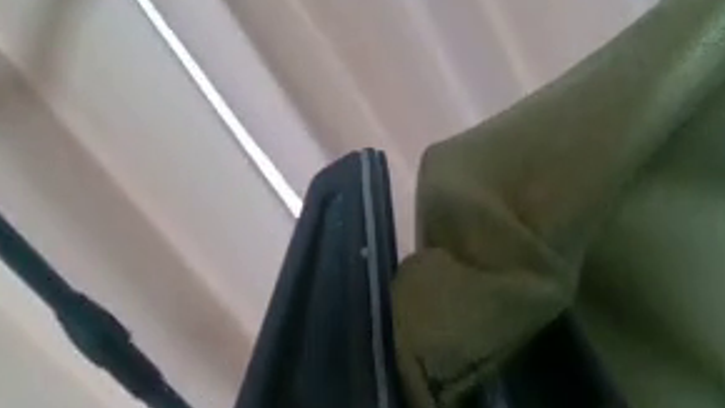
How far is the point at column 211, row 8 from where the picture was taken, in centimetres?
66.4 centimetres.

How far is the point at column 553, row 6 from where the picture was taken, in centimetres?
83.6 centimetres.

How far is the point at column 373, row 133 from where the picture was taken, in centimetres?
84.2 centimetres.

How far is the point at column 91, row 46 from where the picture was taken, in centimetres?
67.5 centimetres.

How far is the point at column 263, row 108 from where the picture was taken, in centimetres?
72.4 centimetres.

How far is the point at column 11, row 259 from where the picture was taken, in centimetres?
54.1 centimetres.

